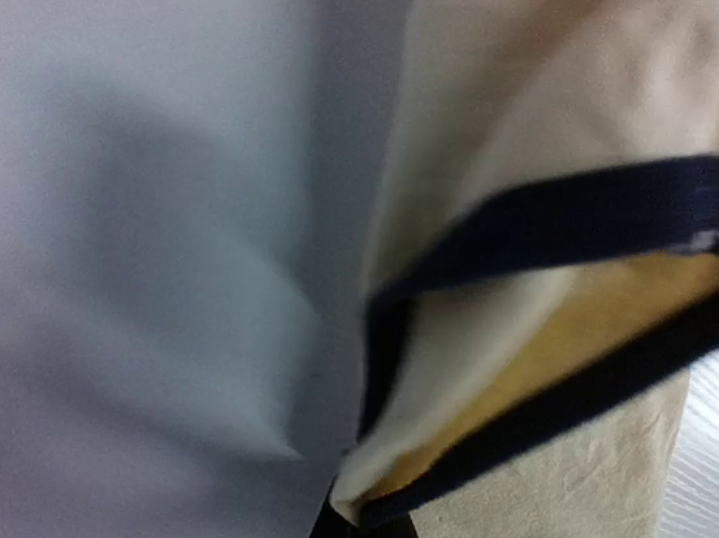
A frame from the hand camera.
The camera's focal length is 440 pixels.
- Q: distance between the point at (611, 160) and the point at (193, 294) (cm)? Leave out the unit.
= 10.6
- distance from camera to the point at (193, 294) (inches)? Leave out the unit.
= 3.6
